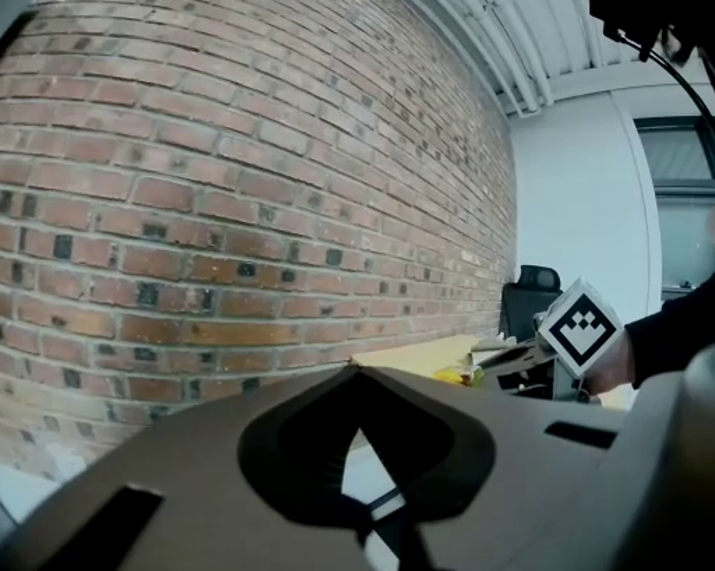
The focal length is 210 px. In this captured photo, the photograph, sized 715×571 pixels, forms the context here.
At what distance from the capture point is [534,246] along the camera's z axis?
4.678ft

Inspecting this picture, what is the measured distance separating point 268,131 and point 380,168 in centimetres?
31.5

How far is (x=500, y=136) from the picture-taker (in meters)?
1.243

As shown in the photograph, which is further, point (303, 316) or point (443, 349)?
point (443, 349)

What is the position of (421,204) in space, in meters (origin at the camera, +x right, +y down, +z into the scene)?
(0.217, -0.273, 0.664)

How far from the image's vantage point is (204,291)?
1.092 ft

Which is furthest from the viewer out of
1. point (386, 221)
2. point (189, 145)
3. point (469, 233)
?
point (469, 233)

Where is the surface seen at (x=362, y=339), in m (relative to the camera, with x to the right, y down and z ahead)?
(0.013, 0.151, 0.573)

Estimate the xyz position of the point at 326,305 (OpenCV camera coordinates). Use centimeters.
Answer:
(-7.4, 4.6, 49.1)

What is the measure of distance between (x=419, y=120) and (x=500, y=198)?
93.7 cm

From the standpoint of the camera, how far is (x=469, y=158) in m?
0.882

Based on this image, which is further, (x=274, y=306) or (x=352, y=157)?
(x=352, y=157)

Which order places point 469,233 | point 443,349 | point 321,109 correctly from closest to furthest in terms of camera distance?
1. point 321,109
2. point 443,349
3. point 469,233

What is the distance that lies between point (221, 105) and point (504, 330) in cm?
180.3

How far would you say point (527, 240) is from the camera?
146.6 cm

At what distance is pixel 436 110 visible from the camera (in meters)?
0.688

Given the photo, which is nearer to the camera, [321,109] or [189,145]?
[189,145]

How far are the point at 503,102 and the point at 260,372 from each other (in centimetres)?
276.0

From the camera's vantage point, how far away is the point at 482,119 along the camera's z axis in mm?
1009

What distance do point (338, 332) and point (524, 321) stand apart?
139.6 cm

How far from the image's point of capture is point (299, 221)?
42.5cm

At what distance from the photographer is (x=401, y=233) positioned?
619 mm

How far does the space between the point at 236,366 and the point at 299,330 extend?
152 mm
